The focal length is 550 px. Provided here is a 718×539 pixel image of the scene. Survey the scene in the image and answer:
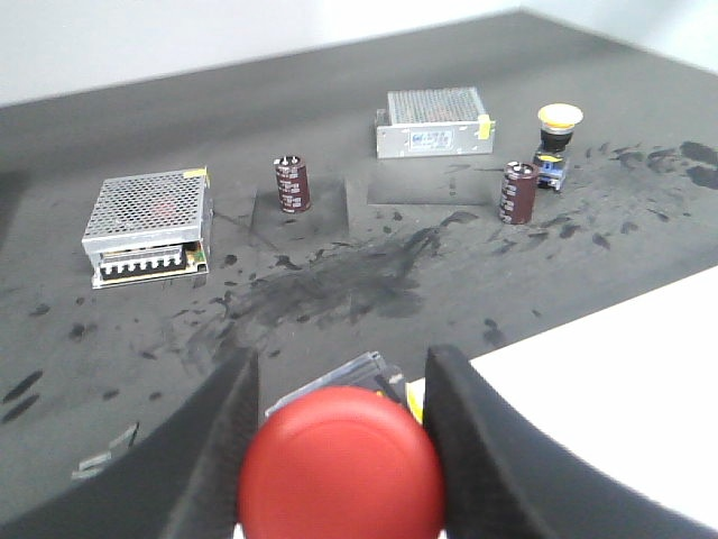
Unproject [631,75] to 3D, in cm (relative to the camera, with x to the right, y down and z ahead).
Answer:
(40.2, -24.0, 79.7)

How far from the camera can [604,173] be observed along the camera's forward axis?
58.3 centimetres

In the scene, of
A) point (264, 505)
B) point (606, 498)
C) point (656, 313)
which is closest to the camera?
point (606, 498)

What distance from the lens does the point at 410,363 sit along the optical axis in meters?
0.388

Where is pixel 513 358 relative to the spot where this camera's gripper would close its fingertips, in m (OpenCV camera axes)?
(0.106, 0.044, 0.238)

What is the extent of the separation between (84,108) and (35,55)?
0.364ft

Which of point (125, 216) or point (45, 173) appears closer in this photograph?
point (125, 216)

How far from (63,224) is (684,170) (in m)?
0.636

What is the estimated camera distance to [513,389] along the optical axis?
1.115 feet

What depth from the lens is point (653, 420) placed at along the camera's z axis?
326 millimetres

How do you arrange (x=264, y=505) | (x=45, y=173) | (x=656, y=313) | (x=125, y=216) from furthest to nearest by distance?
(x=45, y=173)
(x=125, y=216)
(x=656, y=313)
(x=264, y=505)

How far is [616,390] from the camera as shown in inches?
13.34

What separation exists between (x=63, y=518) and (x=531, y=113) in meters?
0.729

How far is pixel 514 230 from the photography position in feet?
1.669

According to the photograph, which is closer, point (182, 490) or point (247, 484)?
point (182, 490)

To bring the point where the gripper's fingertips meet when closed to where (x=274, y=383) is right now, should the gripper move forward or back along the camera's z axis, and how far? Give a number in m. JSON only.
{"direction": "forward", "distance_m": 0.260}

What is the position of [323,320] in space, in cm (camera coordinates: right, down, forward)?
(-1.9, 5.9, 42.6)

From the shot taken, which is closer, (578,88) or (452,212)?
(452,212)

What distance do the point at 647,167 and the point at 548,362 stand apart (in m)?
0.335

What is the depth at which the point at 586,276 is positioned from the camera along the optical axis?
1.483 ft

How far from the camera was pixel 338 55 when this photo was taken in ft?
3.077

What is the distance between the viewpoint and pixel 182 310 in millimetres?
444

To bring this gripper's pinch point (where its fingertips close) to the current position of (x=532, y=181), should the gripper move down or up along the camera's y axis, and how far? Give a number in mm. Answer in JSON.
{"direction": "up", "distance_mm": 85}

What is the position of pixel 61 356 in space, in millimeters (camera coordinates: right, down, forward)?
(-211, 83, 412)

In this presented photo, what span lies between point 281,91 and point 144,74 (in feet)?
0.797

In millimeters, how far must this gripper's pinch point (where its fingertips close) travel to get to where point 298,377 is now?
272

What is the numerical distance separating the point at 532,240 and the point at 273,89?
0.491 metres
